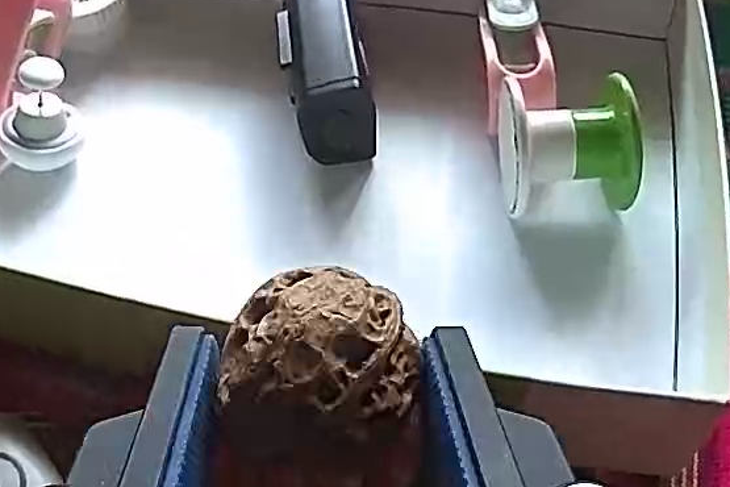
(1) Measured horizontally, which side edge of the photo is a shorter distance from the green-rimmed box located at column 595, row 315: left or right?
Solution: right
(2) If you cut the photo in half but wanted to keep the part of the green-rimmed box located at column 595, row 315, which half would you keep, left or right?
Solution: right
